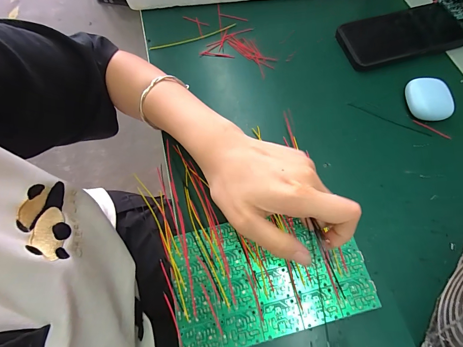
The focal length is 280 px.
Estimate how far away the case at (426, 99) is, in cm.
32.8
